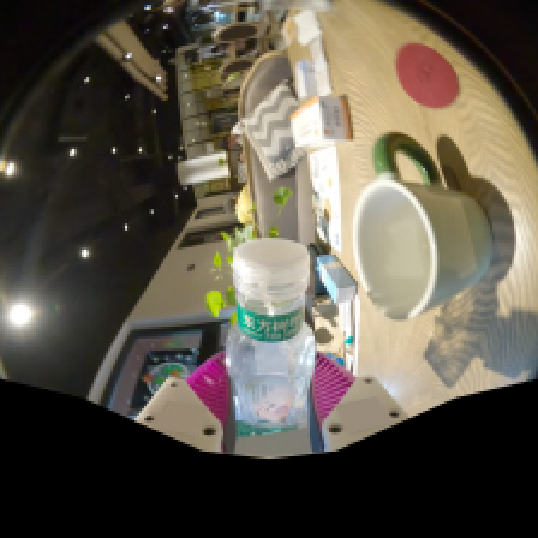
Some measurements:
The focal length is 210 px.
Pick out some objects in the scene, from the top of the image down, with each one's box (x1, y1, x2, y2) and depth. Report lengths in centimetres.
zigzag patterned pillow: [243, 79, 307, 180], 100.1 cm
white box: [291, 96, 351, 147], 25.6 cm
white lampshade: [178, 151, 231, 185], 452.2 cm
blue box: [317, 255, 358, 303], 37.1 cm

